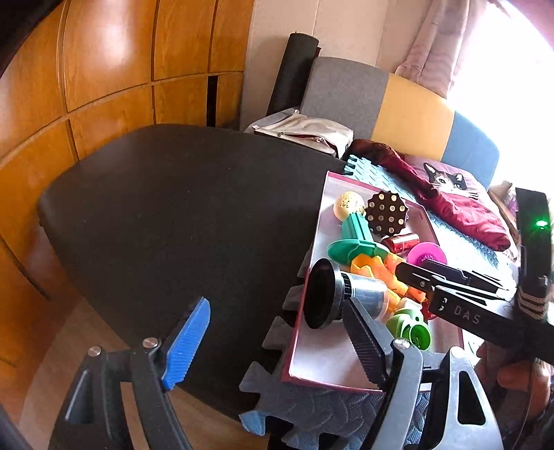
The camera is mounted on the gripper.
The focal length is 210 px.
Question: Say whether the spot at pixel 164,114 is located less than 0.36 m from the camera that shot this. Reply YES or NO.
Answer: NO

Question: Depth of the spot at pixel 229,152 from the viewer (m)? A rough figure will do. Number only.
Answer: 0.45

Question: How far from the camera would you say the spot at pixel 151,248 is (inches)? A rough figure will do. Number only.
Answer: 10

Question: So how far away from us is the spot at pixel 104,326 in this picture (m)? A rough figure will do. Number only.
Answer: 0.16

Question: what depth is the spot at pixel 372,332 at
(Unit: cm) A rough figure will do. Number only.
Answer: 8

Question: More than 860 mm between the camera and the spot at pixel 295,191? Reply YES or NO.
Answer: NO

